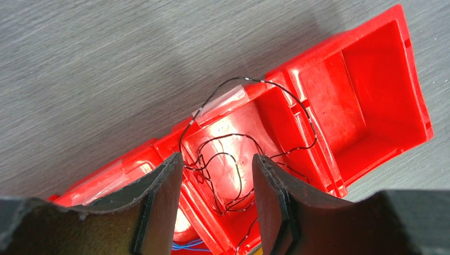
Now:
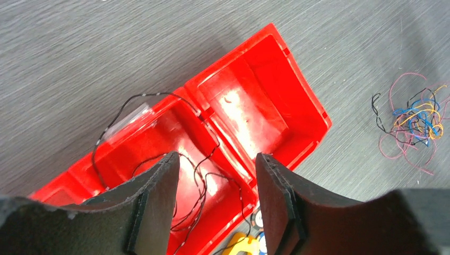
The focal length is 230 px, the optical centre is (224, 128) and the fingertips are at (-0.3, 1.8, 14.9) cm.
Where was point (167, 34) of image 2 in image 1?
[260, 1]
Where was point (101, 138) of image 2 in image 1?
[193, 118]
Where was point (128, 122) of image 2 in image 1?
[220, 103]
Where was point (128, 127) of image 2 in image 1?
[219, 109]
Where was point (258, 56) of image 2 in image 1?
[368, 42]
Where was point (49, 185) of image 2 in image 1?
[134, 157]
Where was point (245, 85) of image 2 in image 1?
[332, 71]
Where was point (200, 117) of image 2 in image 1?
[294, 108]
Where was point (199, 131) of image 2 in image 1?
[284, 120]
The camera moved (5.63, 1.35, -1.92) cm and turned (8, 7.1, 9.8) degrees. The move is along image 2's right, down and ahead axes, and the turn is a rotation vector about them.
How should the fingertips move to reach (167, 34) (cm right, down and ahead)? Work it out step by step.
Same point in image 1: (260, 1)
Lens distortion: small
Without the rotation = (260, 1) rotated by (-8, -7.1, -9.8) degrees = (212, 39)
Parallax in x = 212 - 167 = 45 px
Pixels from centre = 212 - 224 = -12 px
Depth = (focal length · move right - pixels from centre · move ahead) / parallax = (230 · 5.63 - (-12) · (-1.92)) / 45 = (1294.9 - 23.04) / 45 = 1271.86 / 45 = 28.3 cm
Right of the camera = (x - centre x) · depth / focal length = (167 - 224) · 28.3 / 230 = -7.0 cm
Down from the camera = (y - centre y) · depth / focal length = (34 - 128) · 28.3 / 230 = -11.6 cm
From the fingertips = (right, down, depth) - fingertips = (-7.0, -11.6, 28.3) - (-0.3, 1.8, 14.9) = (-6.7, -13.4, 13.4) cm
Between the fingers? no
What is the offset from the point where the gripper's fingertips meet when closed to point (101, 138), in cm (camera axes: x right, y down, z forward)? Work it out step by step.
Same point in image 1: (193, 118)
Lens distortion: small
Without the rotation = (193, 118) rotated by (-8, -7.1, -9.8) degrees = (165, 158)
Parallax in x = 165 - 101 = 64 px
Pixels from centre = 165 - 224 = -59 px
Depth = (focal length · move right - pixels from centre · move ahead) / parallax = (230 · 5.63 - (-59) · (-1.92)) / 64 = (1294.9 - 113.28) / 64 = 1181.62 / 64 = 18.5 cm
Right of the camera = (x - centre x) · depth / focal length = (101 - 224) · 18.5 / 230 = -9.9 cm
Down from the camera = (y - centre y) · depth / focal length = (138 - 128) · 18.5 / 230 = 0.8 cm
From the fingertips = (right, down, depth) - fingertips = (-9.9, 0.8, 18.5) - (-0.3, 1.8, 14.9) = (-9.6, -1.0, 3.6) cm
Between the fingers? no
